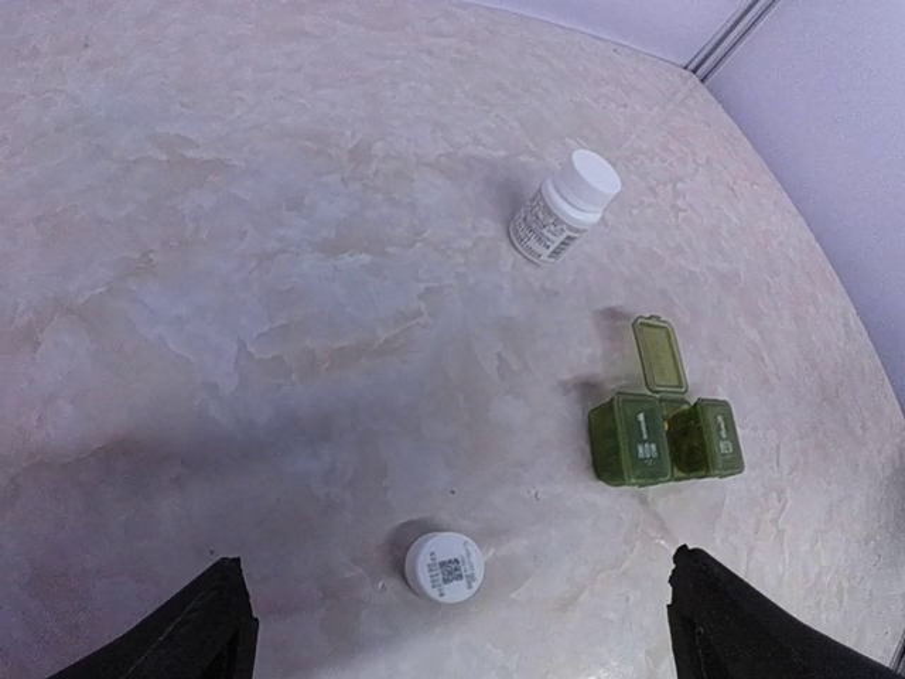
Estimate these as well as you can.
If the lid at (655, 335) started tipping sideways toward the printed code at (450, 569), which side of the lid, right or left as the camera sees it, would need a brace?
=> Left
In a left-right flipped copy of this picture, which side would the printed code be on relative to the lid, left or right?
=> Right
